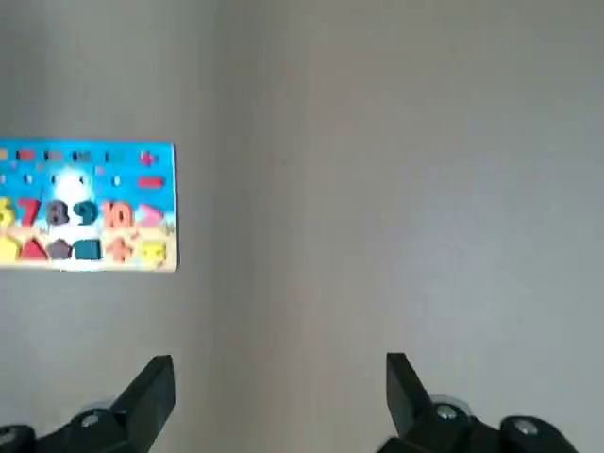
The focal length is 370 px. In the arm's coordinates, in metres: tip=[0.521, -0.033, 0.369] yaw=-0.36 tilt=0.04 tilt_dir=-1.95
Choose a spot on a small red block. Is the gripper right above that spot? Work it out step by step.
Small red block: pixel (147, 181)
Going straight down, the gripper lands at: (298, 227)
Error right in the picture ≈ -0.206 m
Error up in the picture ≈ 0.066 m
Picture right, in the arm's axes = (cos(yaw), sin(yaw)) = (cos(-0.36), sin(-0.36)) = (0.936, -0.352)
Picture up, in the arm's axes = (-sin(yaw), cos(yaw)) = (0.352, 0.936)
Move = error right × picture right + error up × picture up = -0.206 × (0.936, -0.352) + 0.066 × (0.352, 0.936) = (-0.170, 0.134) m
Goal = tip + move = (0.521, -0.033) + (-0.170, 0.134) = (0.351, 0.101) m
Distance to move = √((-0.170)² + 0.134²) = 0.216 m
Lined up (within 0.02 m)? 0.216 ≥ 0.02, so no
